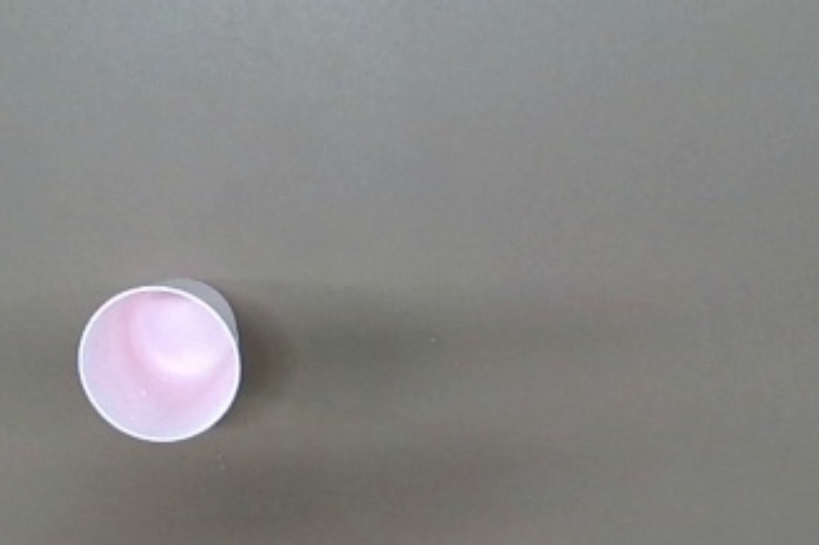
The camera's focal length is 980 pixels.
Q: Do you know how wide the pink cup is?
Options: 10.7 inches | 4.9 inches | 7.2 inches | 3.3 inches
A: 3.3 inches
